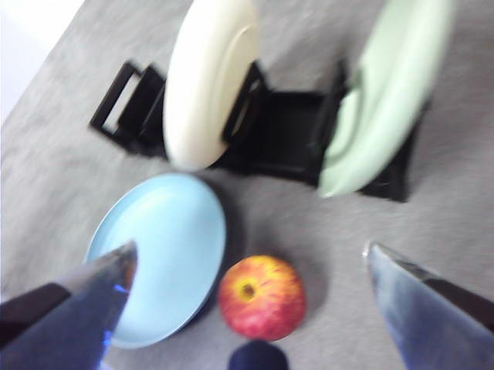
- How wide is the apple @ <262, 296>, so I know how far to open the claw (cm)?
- 7.4 centimeters
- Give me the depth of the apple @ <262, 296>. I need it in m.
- 0.278 meters
